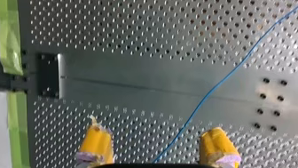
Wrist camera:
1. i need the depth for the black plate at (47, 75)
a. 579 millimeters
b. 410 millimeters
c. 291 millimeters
a. 579 millimeters
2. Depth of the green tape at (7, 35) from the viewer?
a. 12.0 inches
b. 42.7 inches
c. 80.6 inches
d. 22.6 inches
d. 22.6 inches
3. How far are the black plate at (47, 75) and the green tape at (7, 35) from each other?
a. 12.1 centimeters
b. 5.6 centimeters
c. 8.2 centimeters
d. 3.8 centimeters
a. 12.1 centimeters
